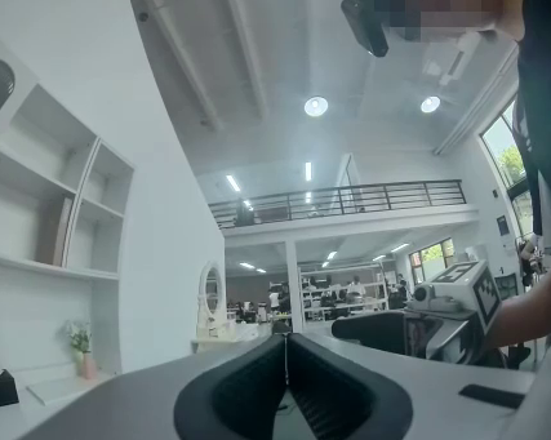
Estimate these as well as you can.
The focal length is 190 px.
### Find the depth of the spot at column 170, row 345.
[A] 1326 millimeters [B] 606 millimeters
A

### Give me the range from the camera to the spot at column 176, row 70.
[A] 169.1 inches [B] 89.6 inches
A

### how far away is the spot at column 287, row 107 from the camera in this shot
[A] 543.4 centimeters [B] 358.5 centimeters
A

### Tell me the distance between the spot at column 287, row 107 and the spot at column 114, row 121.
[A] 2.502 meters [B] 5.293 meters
B

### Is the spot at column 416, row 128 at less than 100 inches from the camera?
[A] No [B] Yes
A

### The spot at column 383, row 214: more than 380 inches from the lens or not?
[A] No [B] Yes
A

